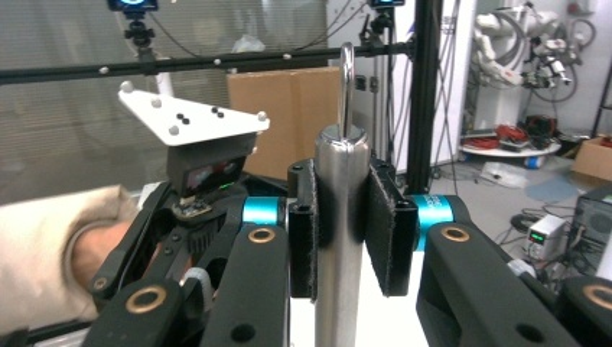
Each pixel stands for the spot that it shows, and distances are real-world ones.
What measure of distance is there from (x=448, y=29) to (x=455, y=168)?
4.421 feet

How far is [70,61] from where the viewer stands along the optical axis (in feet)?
6.92

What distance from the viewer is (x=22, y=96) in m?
2.09

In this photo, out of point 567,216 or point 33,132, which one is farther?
point 33,132

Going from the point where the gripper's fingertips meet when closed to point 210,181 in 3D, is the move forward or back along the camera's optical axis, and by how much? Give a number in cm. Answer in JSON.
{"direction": "forward", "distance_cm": 7.5}

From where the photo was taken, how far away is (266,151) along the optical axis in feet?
6.25

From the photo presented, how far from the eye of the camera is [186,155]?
0.17m

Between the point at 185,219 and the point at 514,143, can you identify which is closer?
the point at 185,219

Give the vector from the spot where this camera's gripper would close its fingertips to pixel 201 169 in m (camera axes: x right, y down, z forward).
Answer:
(-0.066, -0.008, 0.059)

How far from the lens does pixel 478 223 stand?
188.3cm

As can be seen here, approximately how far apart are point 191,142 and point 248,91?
1.67 metres

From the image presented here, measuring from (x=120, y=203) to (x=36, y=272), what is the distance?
0.232ft

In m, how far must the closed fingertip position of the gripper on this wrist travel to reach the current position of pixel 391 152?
1.40

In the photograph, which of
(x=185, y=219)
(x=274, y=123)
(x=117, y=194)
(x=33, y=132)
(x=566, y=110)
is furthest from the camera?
(x=566, y=110)

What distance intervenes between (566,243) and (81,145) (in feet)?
9.89

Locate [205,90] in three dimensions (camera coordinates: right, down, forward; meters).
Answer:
(-0.784, -0.646, 2.450)

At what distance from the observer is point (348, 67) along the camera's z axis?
0.297 ft

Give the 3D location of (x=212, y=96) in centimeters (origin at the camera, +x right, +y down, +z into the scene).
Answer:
(-73.7, -60.8, 248.0)

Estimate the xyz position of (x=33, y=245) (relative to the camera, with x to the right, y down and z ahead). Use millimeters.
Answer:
(-197, 52, 226)

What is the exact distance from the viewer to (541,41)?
2.58 m

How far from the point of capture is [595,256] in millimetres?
1336

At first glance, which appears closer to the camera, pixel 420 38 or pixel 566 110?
pixel 420 38

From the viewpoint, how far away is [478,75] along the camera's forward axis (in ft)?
8.67

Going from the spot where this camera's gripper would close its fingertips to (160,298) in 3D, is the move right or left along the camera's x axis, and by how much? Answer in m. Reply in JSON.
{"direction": "left", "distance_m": 0.034}

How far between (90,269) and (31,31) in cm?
255.9

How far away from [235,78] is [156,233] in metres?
1.67

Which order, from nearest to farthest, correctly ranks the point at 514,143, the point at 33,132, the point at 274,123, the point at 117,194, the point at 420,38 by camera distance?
the point at 117,194, the point at 420,38, the point at 274,123, the point at 33,132, the point at 514,143
